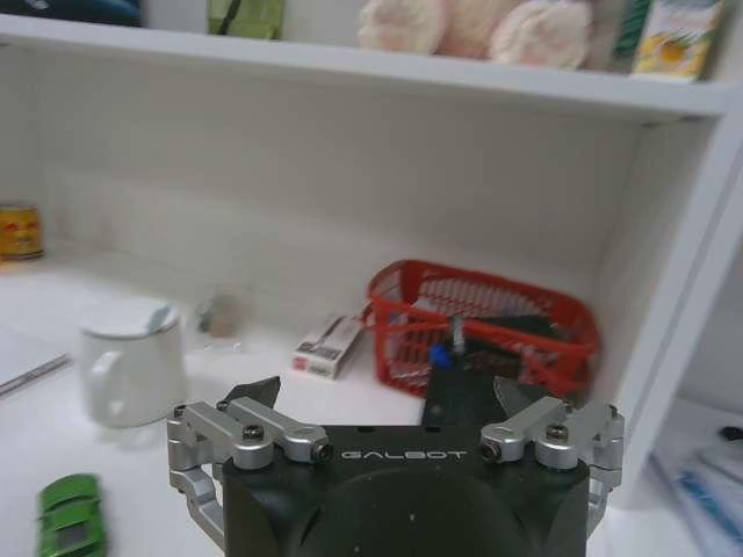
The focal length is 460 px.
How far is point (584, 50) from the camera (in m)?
0.355
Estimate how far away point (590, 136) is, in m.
0.531
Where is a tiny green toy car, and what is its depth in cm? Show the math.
Position in the image: (71, 519)
Edges: (40, 515), (100, 515)
Apparent size = 100 - 40 = 60 px
Actual size ≈ 3.9 cm
Distance = focal length * actual size / apparent size = 460 * 3.9 / 60 = 29.9 cm
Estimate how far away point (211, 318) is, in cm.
61.0
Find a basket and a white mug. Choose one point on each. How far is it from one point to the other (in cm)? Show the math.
Basket: pixel (413, 295), depth ≈ 63.3 cm
White mug: pixel (132, 374), depth ≈ 39.7 cm
Offset across the image ≈ 27.8 cm
Depth offset = 63.3 - 39.7 = 23.6 cm
Distance = sqrt(offset across the image^2 + depth offset^2) = sqrt(27.8^2 + 23.6^2) = 36.5 cm
